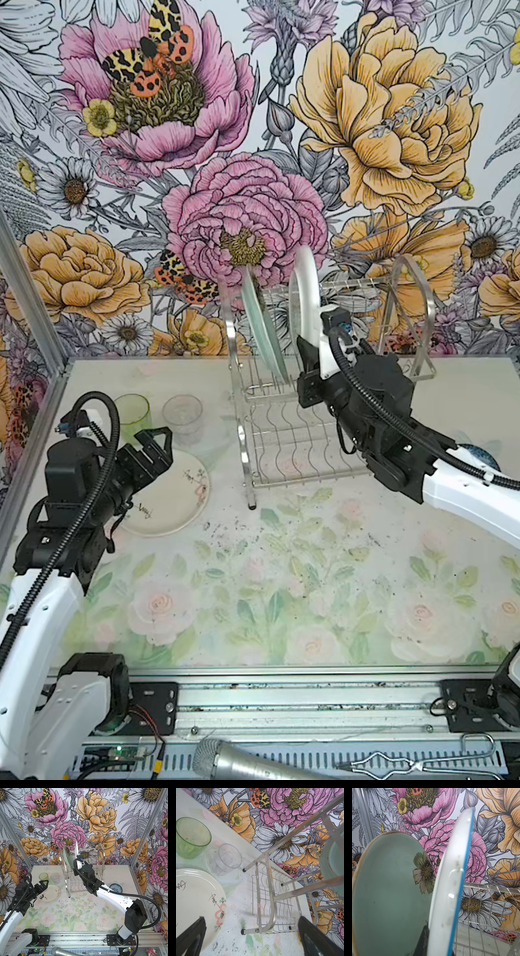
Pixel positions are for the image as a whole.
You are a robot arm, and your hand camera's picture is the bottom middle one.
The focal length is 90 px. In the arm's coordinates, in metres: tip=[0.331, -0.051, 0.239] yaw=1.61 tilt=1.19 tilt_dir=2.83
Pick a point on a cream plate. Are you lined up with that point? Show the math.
Cream plate: at (177, 904)
Going straight down, the gripper lands at: (192, 932)
Error right in the image ~ -0.053 m
Error up in the image ~ 0.053 m
Image right, in the arm's axes = (cos(yaw), sin(yaw)) = (cos(1.61), sin(1.61)) = (-0.039, 0.999)
Image up, in the arm's axes = (-sin(yaw), cos(yaw)) = (-0.999, -0.039)
Move = error right * image right + error up * image up = -0.053 * (-0.039, 0.999) + 0.053 * (-0.999, -0.039) = (-0.051, -0.055) m
New position = tip + move = (0.331, -0.051) + (-0.051, -0.055) = (0.280, -0.106) m
Distance to move = sqrt((-0.051)**2 + (-0.055)**2) = 0.075 m
Lined up (within 0.02 m)? 0.075 >= 0.02, so no
